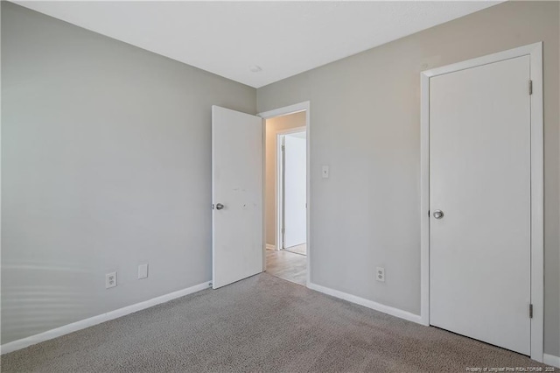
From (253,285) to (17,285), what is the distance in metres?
1.99

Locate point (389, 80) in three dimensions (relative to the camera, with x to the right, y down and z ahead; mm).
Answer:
(972, -933, 2400)

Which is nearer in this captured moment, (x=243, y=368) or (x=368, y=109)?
(x=243, y=368)

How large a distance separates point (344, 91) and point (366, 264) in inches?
67.0

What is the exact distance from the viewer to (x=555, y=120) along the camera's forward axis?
1.70 metres

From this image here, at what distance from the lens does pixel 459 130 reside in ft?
6.68

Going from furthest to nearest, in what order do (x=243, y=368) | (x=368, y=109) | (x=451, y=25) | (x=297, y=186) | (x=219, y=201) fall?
1. (x=297, y=186)
2. (x=219, y=201)
3. (x=368, y=109)
4. (x=451, y=25)
5. (x=243, y=368)

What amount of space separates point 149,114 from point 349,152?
1.96 meters

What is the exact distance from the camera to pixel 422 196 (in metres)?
2.22

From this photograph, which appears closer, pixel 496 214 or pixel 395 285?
pixel 496 214

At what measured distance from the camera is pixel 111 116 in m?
2.33

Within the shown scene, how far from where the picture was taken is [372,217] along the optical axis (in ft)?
8.25

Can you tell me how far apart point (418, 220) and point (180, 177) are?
7.48 ft

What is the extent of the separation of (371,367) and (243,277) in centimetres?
187

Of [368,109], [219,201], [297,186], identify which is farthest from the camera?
[297,186]

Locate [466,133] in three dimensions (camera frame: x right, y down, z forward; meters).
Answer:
(1.38, -0.39, 2.01)

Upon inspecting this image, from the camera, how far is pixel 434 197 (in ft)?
7.12

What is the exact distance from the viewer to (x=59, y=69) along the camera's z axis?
2066 millimetres

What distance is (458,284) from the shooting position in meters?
2.06

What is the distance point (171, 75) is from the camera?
2.73 m

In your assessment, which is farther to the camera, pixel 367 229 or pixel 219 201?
pixel 219 201

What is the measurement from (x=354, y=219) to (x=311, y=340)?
1.14 m

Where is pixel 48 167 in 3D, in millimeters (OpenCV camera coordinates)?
(-1718, -140, 2014)
